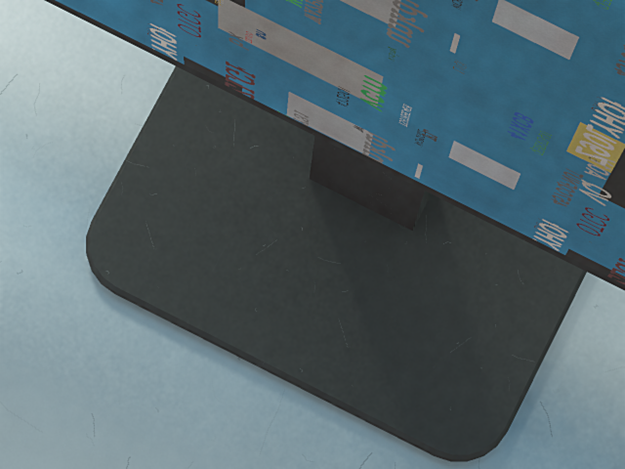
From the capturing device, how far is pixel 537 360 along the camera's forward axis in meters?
1.307

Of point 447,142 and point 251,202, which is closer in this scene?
point 447,142

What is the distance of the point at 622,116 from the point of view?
3.234 feet

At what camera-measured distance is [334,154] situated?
1.261m

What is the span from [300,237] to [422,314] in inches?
2.68

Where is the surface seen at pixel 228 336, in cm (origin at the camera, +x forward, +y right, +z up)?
(130.5, -4.0, -4.8)

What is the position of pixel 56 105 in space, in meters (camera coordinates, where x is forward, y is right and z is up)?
(1.338, -0.123, 0.062)

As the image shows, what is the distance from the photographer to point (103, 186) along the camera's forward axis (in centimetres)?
133.0

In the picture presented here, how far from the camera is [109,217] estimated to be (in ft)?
4.317

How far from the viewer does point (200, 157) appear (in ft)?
4.344

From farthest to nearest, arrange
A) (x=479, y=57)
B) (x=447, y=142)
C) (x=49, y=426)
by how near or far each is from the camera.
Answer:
(x=49, y=426) > (x=447, y=142) > (x=479, y=57)

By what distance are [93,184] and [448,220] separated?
0.171 meters

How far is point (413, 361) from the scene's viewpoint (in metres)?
1.305

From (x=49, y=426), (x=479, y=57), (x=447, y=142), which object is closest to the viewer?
(x=479, y=57)

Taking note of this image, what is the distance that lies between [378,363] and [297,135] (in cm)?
11.7

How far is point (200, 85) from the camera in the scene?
1332mm

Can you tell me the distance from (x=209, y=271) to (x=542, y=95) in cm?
33.9

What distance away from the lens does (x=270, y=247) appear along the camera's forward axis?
1.315m

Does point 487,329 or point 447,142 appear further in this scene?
point 487,329

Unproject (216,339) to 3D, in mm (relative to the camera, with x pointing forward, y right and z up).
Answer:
(1305, -45, -49)

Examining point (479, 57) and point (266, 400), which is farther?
point (266, 400)

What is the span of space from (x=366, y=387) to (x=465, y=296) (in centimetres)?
6.4

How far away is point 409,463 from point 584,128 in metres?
0.325
